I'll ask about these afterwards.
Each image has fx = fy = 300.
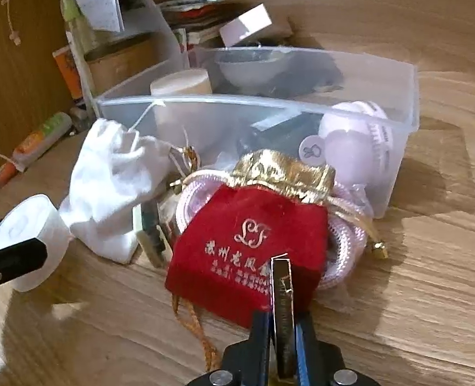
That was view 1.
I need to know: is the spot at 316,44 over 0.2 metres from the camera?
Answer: yes
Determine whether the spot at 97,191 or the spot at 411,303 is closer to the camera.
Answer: the spot at 411,303
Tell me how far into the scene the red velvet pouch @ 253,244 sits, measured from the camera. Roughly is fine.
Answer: 0.14 metres
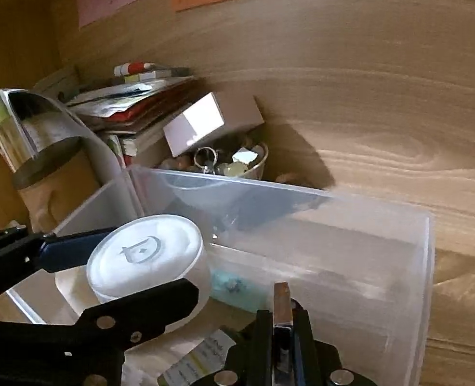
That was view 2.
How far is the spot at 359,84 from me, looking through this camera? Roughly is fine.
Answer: 0.24 metres
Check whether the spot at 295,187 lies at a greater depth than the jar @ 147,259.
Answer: yes
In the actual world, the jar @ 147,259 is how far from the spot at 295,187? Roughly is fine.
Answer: 0.10 metres
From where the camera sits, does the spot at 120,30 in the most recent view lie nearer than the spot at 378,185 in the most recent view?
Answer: no
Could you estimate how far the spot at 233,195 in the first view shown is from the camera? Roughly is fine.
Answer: 0.16 metres
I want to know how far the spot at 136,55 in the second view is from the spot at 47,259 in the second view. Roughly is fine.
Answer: 0.30 metres
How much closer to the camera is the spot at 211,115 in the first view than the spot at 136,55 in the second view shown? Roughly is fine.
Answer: 0.15 metres
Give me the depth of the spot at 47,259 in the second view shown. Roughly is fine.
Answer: 0.13 metres
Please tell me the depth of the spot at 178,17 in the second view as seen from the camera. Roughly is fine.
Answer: 0.29 metres
